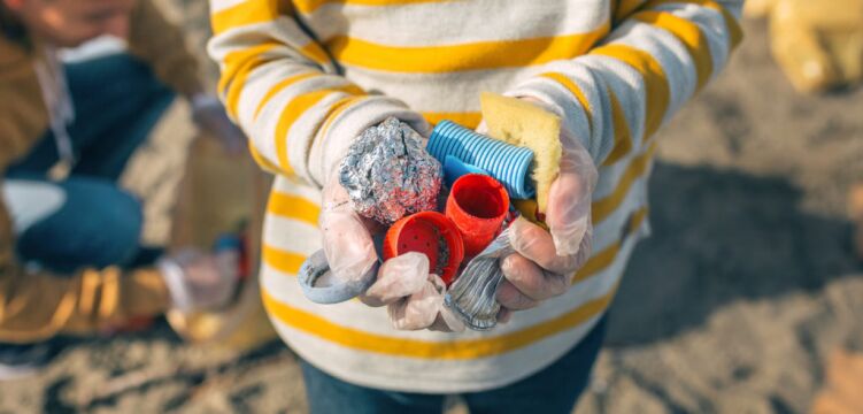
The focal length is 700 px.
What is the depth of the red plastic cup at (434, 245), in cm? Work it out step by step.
Opposite edges: (388, 229), (463, 260)
Actual size ~ 7.6 cm
Size in the image = sqrt((463 - 388)**2 + (260 - 229)**2) = 81 px
Depth = focal length * actual size / size in the image = 700 * 7.6 / 81 = 65.7 cm
